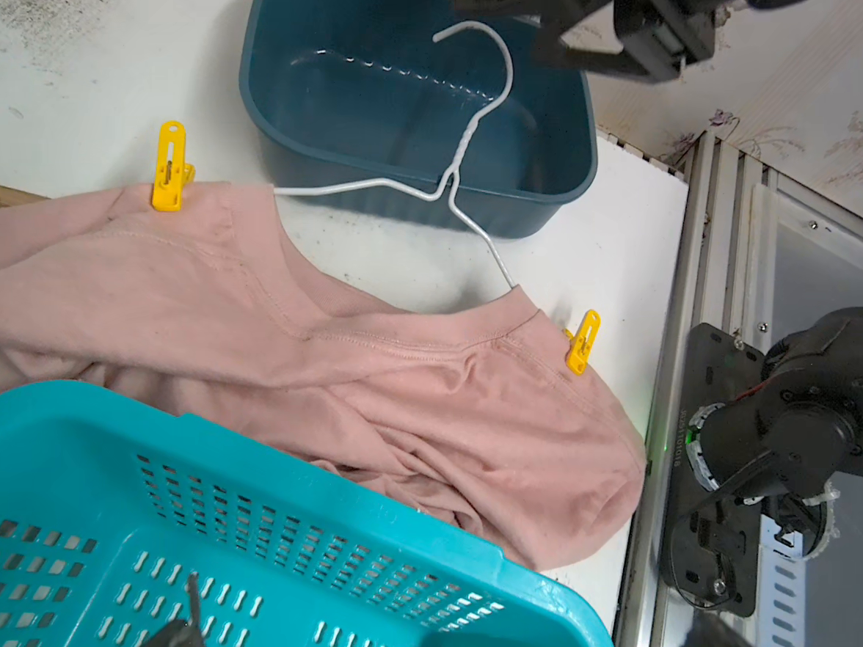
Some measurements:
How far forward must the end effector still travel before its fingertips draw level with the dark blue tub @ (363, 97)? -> 38.2cm
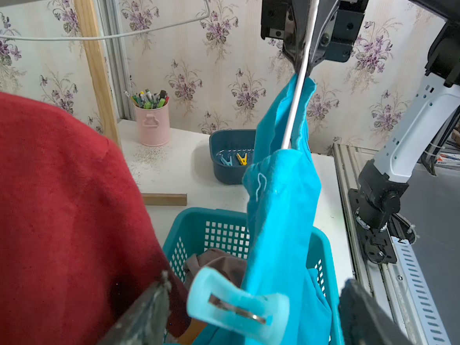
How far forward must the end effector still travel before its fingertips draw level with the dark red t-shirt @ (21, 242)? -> 2.7cm
